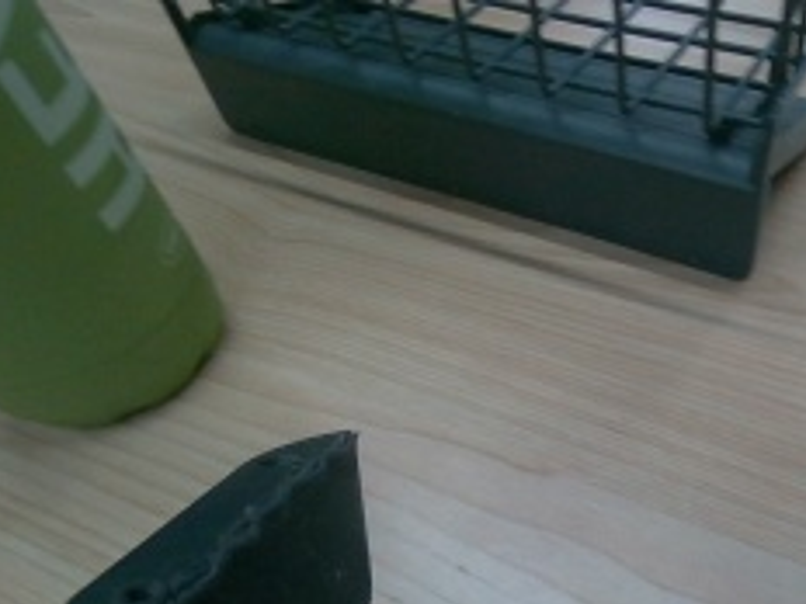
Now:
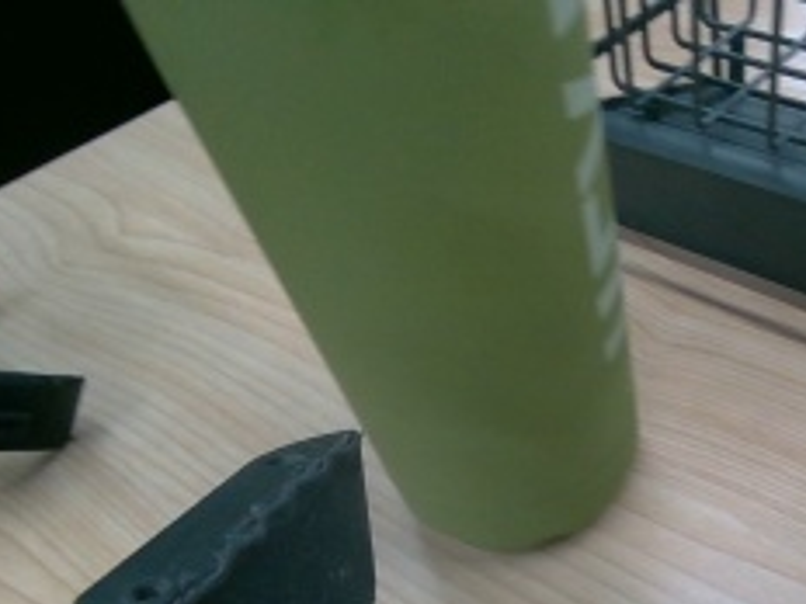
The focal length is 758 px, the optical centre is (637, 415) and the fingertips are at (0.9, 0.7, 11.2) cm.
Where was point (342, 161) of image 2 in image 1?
out of view
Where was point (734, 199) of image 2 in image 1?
[324, 99]
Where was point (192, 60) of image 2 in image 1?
out of view
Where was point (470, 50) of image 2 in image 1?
out of view
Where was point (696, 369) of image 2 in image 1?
[299, 258]
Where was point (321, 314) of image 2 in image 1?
out of view
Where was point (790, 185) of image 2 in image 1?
[365, 80]
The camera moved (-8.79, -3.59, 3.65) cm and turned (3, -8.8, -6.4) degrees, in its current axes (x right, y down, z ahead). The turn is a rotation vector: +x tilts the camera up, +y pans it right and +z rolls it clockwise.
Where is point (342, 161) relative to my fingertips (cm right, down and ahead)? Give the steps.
Match in image 1: out of view, so can't triangulate
Depth ≈ 11.2 cm
Right of the camera = (x - centre x) * depth / focal length = (342 - 637) * 11.2 / 758 = -4.4 cm
Down from the camera = (y - centre y) * depth / focal length = (161 - 415) * 11.2 / 758 = -3.8 cm
Offset = (right, down, depth) - fingertips = (-4.4, -3.8, 11.2) - (0.9, 0.7, 11.2) = (-5.3, -4.5, 0.0) cm
Between the fingers? no
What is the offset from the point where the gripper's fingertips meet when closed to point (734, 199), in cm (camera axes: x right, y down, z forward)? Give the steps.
Match in image 1: (324, 99)
Lens distortion: small
With the camera's turn undone = (324, 99) rotated by (-3, 8.8, 6.4) degrees = (490, 133)
Parallax in x = 490 - 734 = -244 px
Pixels from centre = 490 - 637 = -147 px
Depth = (focal length * move right - pixels from centre * move ahead) / parallax = (758 * (-8.79) - (-147) * 3.65) / (-244) = (-6662.82 - (-536.55)) / (-244) = -6126.27 / (-244) = 25.1 cm
Right of the camera = (x - centre x) * depth / focal length = (734 - 637) * 25.1 / 758 = 3.2 cm
Down from the camera = (y - centre y) * depth / focal length = (199 - 415) * 25.1 / 758 = -7.2 cm
Offset = (right, down, depth) - fingertips = (3.2, -7.2, 25.1) - (0.9, 0.7, 11.2) = (2.3, -7.9, 13.9) cm
Between the fingers? no
